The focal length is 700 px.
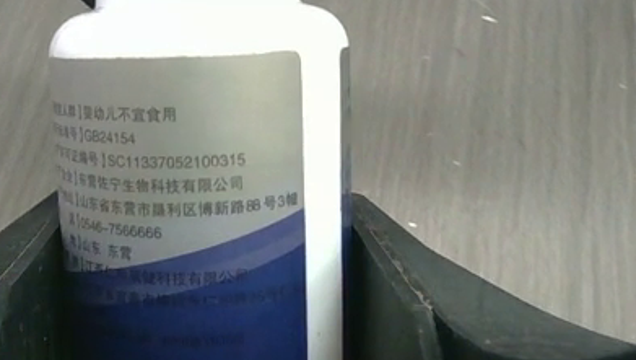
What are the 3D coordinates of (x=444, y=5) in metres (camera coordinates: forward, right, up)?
(0.492, 0.086, 0.120)

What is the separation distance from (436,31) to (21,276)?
0.421 metres

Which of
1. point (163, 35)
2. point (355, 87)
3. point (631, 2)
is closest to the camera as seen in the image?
point (163, 35)

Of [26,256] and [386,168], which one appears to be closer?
[26,256]

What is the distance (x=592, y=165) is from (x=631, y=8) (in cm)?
12.5

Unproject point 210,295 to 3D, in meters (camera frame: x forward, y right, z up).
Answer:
(0.102, -0.016, -0.017)

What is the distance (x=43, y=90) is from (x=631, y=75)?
1.262ft

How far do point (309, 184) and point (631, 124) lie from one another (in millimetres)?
406

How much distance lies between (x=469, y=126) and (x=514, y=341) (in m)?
0.391

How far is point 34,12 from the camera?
1.554 ft

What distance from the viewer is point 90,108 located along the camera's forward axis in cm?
9.9

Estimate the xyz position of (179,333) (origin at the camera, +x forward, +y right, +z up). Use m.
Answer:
(0.103, -0.020, -0.022)

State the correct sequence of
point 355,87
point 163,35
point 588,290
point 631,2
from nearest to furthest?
point 163,35
point 588,290
point 355,87
point 631,2

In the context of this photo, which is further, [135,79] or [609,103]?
[609,103]

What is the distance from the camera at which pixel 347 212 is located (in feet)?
0.389

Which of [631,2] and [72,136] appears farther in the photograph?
[631,2]

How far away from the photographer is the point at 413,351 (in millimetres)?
90

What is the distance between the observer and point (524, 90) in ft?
1.536

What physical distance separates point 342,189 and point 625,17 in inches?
17.46

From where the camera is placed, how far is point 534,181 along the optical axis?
0.444 m

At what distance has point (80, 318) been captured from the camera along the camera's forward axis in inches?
4.33

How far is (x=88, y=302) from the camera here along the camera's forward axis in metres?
0.108

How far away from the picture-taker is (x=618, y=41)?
19.15 inches
